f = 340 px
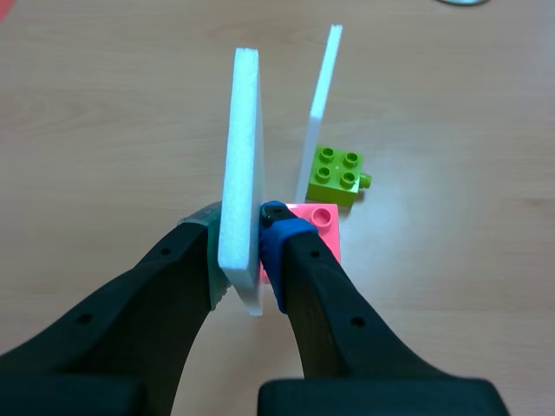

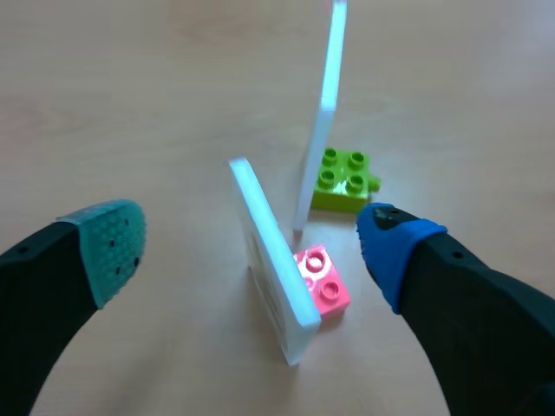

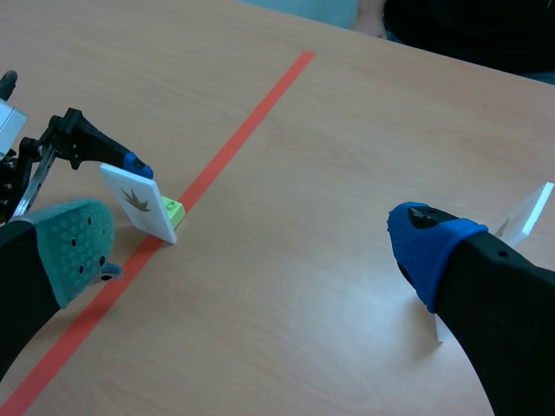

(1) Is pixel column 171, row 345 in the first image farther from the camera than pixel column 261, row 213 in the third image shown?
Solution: no
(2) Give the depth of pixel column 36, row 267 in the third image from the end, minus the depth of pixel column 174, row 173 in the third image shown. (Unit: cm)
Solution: -19.4cm
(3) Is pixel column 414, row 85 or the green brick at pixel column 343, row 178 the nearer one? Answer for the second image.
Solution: the green brick at pixel column 343, row 178
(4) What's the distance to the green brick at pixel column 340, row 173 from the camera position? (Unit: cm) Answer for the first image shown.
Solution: about 22.8cm
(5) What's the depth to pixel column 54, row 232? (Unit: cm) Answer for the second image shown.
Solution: about 8.8cm
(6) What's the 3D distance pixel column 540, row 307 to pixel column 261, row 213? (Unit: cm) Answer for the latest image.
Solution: about 34.2cm
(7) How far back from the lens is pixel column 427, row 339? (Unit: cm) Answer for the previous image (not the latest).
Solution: about 9.4cm
